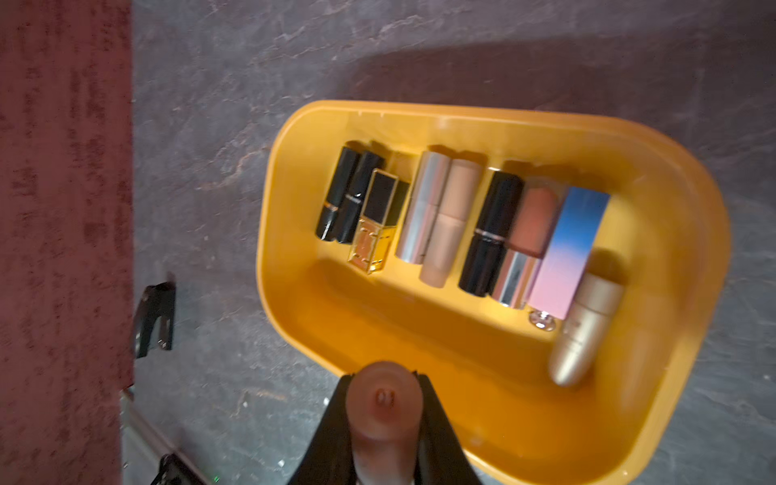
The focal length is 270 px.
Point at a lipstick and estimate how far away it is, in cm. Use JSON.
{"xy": [486, 248], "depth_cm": 17.6}
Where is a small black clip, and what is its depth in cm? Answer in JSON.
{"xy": [157, 300], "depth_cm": 40.8}
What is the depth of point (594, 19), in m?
0.160
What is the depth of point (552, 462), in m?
0.135
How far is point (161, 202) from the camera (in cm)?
43.6
